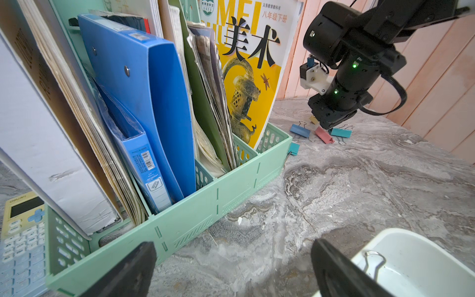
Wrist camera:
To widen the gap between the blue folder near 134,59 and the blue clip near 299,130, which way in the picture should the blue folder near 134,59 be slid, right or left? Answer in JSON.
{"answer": "left"}

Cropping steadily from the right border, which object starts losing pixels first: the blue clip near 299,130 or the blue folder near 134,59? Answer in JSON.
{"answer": "the blue clip"}

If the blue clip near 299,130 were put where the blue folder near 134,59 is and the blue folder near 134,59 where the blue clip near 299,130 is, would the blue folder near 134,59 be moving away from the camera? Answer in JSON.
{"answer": "yes"}

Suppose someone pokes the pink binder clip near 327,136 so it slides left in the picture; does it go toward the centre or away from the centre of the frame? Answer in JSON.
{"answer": "toward the centre"}

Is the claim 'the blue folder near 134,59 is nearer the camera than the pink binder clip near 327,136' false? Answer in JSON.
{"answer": "no"}

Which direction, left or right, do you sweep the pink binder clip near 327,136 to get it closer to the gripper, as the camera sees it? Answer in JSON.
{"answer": "left"}

